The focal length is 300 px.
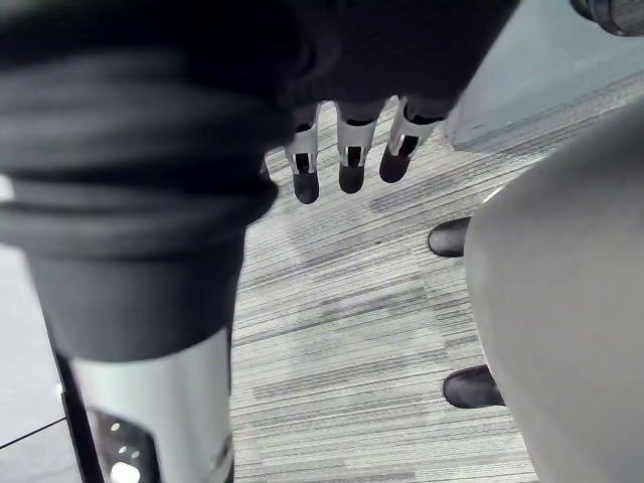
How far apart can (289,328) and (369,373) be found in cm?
20.5

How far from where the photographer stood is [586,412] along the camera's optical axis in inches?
4.82

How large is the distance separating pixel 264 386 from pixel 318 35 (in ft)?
2.577

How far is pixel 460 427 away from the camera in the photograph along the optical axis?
595mm

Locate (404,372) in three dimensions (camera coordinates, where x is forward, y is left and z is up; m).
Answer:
(0.629, -0.189, -0.250)

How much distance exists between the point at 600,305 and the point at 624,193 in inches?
1.68

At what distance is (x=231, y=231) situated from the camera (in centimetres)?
6.4

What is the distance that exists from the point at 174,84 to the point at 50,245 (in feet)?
0.131

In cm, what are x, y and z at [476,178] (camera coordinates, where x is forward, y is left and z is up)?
(58.5, -31.5, 14.2)

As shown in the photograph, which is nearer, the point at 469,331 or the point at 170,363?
the point at 170,363

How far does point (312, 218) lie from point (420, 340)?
13.68 inches

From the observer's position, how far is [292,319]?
711mm

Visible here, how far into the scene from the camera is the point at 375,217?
0.649 metres

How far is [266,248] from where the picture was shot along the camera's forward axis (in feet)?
2.418

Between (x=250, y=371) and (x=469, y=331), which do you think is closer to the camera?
(x=469, y=331)

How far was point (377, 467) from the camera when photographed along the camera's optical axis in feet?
2.114

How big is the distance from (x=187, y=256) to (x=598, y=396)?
0.158 meters

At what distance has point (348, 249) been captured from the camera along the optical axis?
66.9cm

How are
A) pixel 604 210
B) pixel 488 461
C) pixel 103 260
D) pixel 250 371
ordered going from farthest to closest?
pixel 250 371 → pixel 488 461 → pixel 604 210 → pixel 103 260

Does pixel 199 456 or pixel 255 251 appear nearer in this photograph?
pixel 199 456

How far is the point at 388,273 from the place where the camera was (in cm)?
64.0

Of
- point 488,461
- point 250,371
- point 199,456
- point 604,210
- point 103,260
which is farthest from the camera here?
point 250,371

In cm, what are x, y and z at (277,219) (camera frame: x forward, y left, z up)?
(72.8, 8.5, 7.8)
